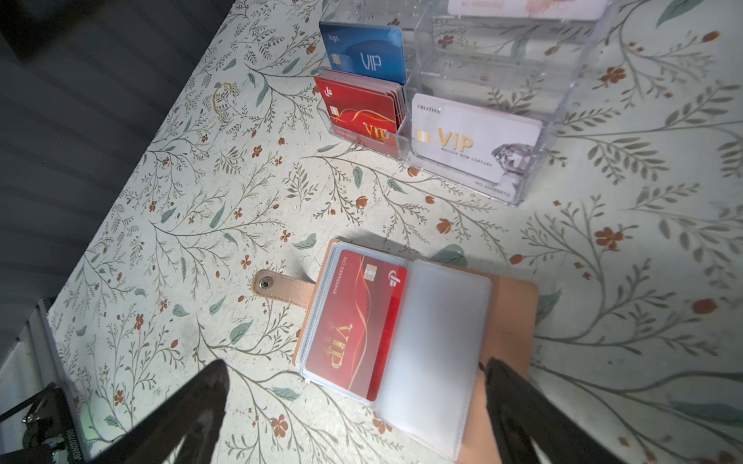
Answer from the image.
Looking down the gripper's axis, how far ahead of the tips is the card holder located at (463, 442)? 1.7 cm
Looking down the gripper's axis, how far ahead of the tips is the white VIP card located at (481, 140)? 11.5 cm
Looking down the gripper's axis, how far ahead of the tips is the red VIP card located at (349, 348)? 6.6 cm
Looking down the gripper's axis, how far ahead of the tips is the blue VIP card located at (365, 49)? 18.1 cm
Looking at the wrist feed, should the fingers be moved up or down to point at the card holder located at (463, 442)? down
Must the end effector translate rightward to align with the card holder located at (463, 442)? yes
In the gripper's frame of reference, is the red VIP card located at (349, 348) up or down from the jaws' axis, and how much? 6.7 cm down
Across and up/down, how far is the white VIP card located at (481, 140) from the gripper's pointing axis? 8.4 cm to the right / 5.7 cm up
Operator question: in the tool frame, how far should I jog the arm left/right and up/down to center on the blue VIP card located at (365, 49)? 0.9 cm to the right / 11.2 cm up
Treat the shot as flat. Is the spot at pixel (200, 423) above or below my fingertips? below
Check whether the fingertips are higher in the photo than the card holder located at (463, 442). yes
